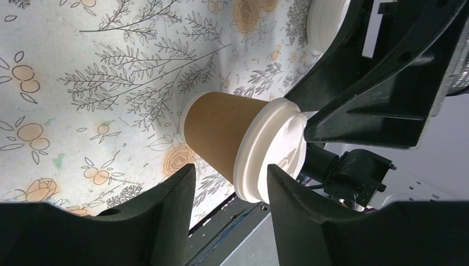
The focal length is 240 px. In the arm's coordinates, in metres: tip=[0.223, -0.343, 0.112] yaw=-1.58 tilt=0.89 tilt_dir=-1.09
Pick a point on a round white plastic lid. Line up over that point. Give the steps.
Round white plastic lid: at (272, 143)
Where the gripper would land: (149, 120)
Error right in the image ~ 0.035 m
Error up in the image ~ 0.002 m
Image right, in the arm's axes = (cos(yaw), sin(yaw)) = (cos(-1.58), sin(-1.58)) = (-0.009, -1.000)
Image up, in the arm's axes = (-sin(yaw), cos(yaw)) = (1.000, -0.009)
Move = error right * image right + error up * image up = 0.035 * (-0.009, -1.000) + 0.002 * (1.000, -0.009) = (0.002, -0.035) m
Goal = tip + move = (0.223, -0.343) + (0.002, -0.035) = (0.225, -0.378) m
Distance to move = sqrt(0.002**2 + (-0.035)**2) = 0.035 m
Lined up before moving (within 0.02 m)? 0.035 >= 0.02, so no
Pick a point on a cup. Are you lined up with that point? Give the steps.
Cup: at (241, 131)
Where the gripper would land: (149, 120)
Error right in the image ~ 0.028 m
Error up in the image ~ 0.007 m (as if seen from straight overhead; perspective puts the point's pixel below the landing spot)
Image right, in the arm's axes = (cos(yaw), sin(yaw)) = (cos(-1.58), sin(-1.58)) = (-0.009, -1.000)
Image up, in the arm's axes = (-sin(yaw), cos(yaw)) = (1.000, -0.009)
Move = error right * image right + error up * image up = 0.028 * (-0.009, -1.000) + 0.007 * (1.000, -0.009) = (0.007, -0.028) m
Goal = tip + move = (0.223, -0.343) + (0.007, -0.028) = (0.230, -0.371) m
Distance to move = sqrt(0.007**2 + (-0.028)**2) = 0.029 m
Lined up (within 0.02 m)? 0.029 >= 0.02, so no
